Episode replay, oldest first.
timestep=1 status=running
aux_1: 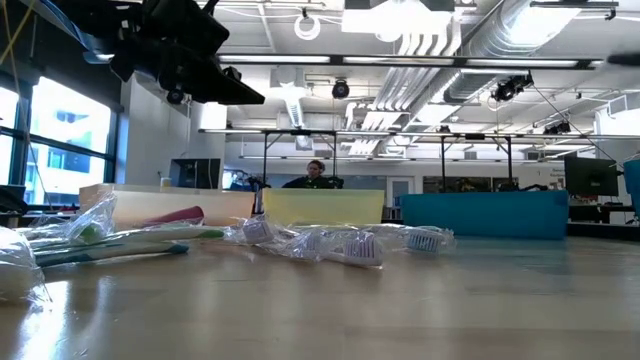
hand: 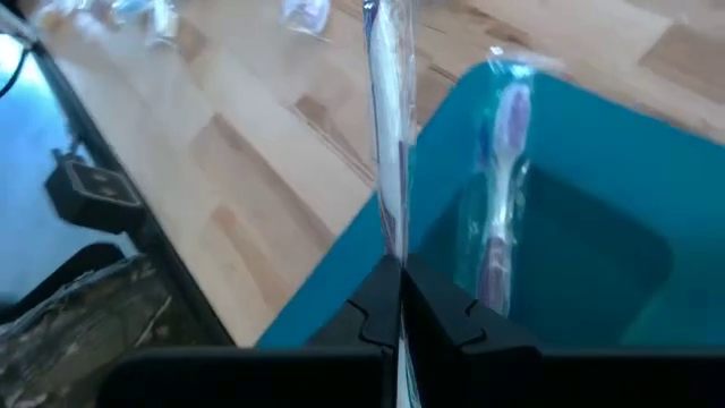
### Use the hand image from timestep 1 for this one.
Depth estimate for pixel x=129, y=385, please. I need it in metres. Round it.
0.03 m

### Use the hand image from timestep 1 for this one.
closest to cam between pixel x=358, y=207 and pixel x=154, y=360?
Pixel x=154, y=360

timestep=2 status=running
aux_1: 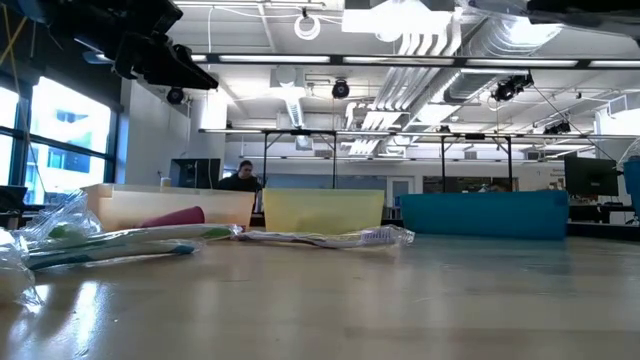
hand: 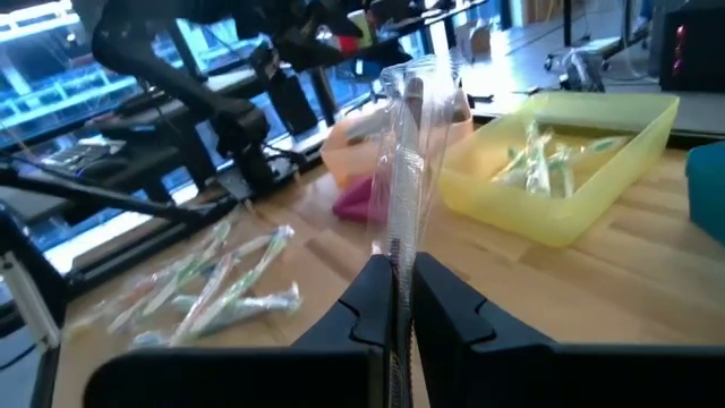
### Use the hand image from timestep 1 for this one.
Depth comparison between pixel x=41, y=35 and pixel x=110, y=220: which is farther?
Pixel x=41, y=35

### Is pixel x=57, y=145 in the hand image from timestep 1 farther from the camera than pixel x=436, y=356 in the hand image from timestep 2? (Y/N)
Y

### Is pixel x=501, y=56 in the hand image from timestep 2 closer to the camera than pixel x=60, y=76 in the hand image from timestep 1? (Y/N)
N

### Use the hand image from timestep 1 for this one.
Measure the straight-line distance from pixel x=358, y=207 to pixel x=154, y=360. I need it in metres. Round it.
0.20 m

